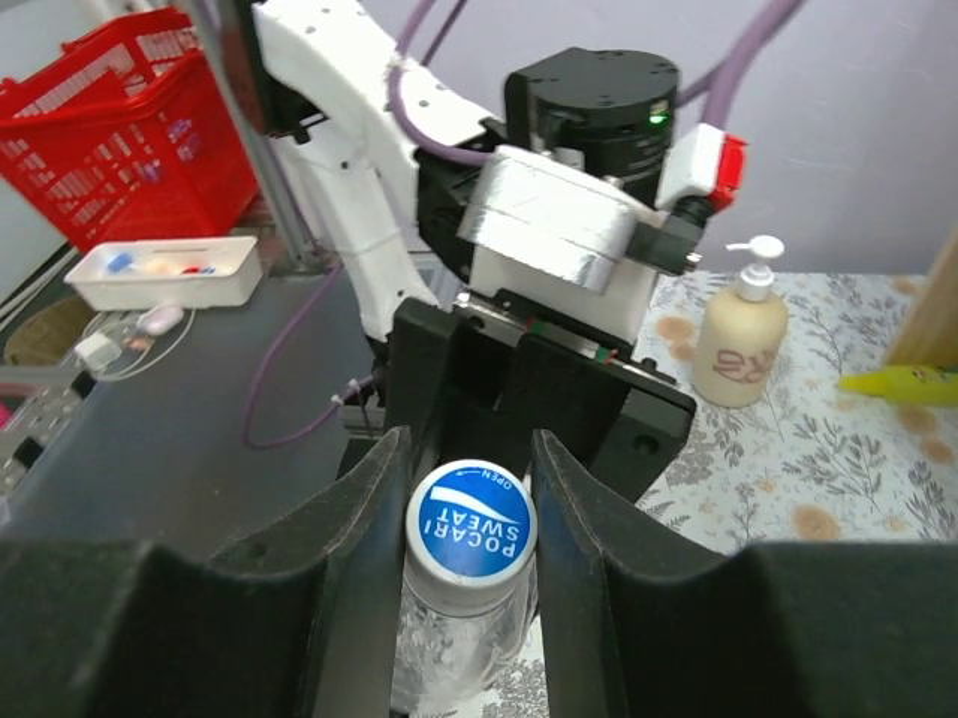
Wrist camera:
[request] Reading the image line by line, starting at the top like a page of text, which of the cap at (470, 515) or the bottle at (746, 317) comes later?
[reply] the cap
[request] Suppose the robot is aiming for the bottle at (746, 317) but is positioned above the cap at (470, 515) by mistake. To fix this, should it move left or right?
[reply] right
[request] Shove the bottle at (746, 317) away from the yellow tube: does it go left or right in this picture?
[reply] left
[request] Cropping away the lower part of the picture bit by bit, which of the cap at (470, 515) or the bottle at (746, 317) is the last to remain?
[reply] the bottle
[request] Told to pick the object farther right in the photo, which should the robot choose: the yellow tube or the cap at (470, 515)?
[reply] the yellow tube
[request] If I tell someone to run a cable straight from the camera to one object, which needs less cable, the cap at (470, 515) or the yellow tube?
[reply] the cap
